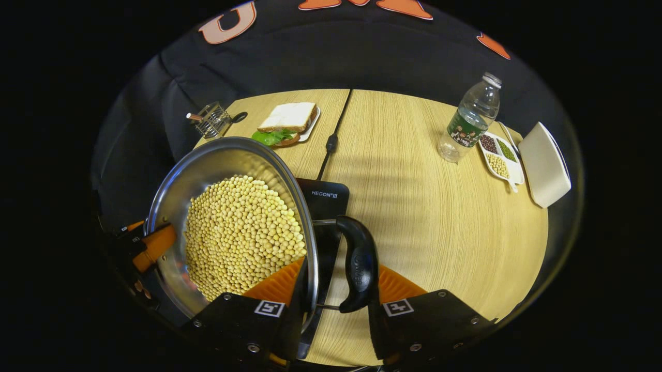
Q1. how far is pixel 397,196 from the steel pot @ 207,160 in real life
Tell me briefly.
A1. From the steel pot @ 207,160 to pixel 397,196 it is 27.9 centimeters.

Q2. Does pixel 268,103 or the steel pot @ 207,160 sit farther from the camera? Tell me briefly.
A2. Of pixel 268,103 and the steel pot @ 207,160, the one with the larger depth is pixel 268,103.

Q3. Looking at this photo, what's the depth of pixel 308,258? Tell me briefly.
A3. The estimated depth of pixel 308,258 from the camera is 10.6 centimeters.

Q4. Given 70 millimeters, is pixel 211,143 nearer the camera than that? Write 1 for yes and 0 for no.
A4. 0

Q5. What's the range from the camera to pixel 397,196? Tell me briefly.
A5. In camera coordinates, pixel 397,196 has a depth of 22.9 centimeters.

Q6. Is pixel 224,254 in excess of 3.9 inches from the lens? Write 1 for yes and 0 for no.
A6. 1

